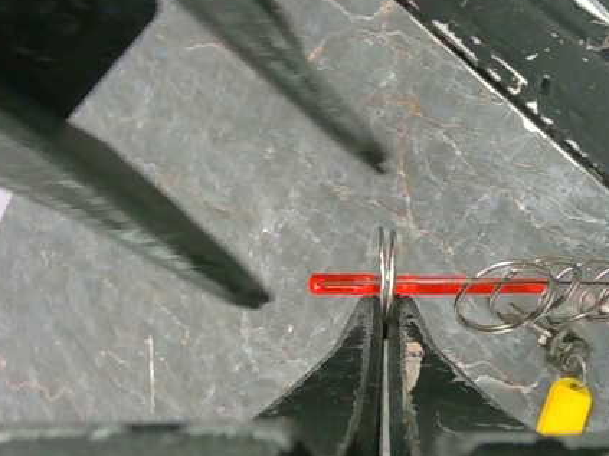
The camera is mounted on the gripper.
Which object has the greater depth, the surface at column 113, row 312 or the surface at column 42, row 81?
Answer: the surface at column 113, row 312
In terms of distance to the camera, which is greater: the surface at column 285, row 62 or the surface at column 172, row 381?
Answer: the surface at column 172, row 381
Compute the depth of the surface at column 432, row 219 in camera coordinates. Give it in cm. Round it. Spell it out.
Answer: thirty-eight centimetres
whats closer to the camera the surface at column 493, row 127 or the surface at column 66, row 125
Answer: the surface at column 66, row 125
